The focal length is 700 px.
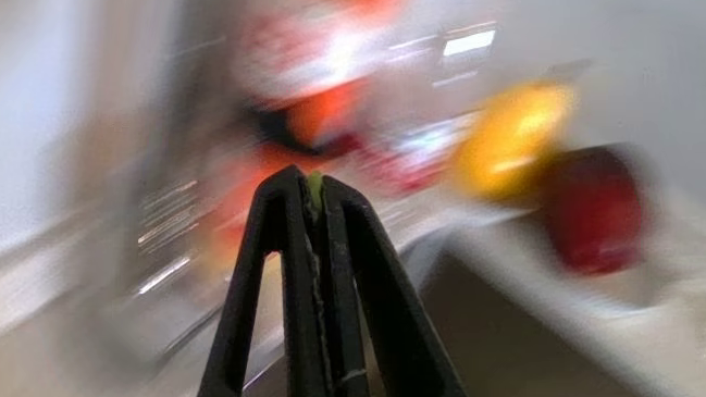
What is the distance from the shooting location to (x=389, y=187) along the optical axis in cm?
42.6

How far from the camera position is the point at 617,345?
1.621 ft

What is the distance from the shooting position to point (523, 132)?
1.725 feet

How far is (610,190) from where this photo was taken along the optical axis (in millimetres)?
497

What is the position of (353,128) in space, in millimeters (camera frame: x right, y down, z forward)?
(-2, -38, 396)

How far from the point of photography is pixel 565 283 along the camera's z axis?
51.7cm

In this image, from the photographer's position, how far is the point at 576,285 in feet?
1.684

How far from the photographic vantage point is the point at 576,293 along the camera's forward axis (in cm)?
51.1

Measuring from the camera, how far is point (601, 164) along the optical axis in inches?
19.91

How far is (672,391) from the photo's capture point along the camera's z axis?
481 millimetres
